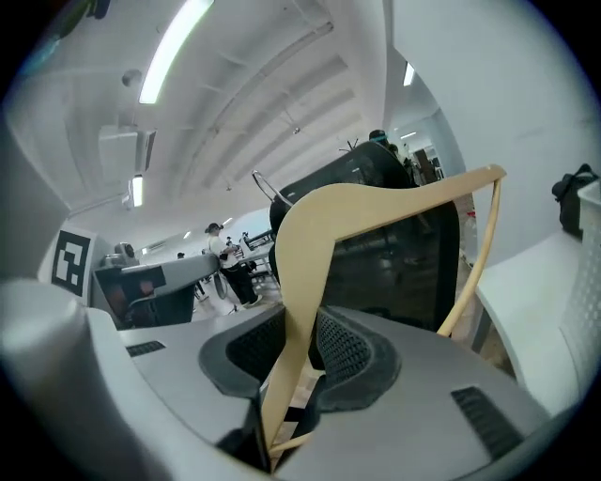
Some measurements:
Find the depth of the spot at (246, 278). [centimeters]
241.1 cm
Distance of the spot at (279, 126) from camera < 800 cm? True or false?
true
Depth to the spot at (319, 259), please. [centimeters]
10.6 cm
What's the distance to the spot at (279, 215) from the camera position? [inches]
15.5 in
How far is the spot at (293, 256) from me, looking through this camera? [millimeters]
109 mm
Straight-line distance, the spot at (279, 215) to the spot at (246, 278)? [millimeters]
2364 mm
